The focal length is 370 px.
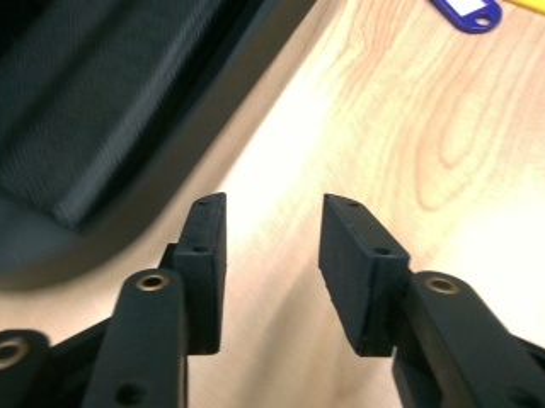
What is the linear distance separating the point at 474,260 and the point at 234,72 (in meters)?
0.12

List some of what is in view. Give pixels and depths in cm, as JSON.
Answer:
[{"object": "ribbed block", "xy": [74, 109], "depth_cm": 15.8}]

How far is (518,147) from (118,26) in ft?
0.64

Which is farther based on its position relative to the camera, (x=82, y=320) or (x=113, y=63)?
(x=113, y=63)

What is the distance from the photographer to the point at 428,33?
187 mm

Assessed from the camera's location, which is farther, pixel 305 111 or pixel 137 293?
pixel 305 111

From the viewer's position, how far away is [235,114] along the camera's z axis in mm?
176

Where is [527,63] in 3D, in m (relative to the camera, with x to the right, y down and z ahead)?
(0.111, -0.062, 0.173)

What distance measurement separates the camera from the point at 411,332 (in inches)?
2.81

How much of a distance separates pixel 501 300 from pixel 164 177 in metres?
0.13

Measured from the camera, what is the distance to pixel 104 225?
127 millimetres

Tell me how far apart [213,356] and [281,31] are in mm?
148

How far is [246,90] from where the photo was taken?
0.17m

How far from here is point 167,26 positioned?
0.587 feet

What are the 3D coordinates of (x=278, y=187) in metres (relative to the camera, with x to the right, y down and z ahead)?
(0.002, -0.007, 0.158)

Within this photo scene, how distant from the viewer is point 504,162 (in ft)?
0.51

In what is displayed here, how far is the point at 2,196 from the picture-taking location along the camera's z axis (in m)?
0.17

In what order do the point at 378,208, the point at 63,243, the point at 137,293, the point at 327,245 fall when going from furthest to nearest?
the point at 378,208
the point at 63,243
the point at 327,245
the point at 137,293
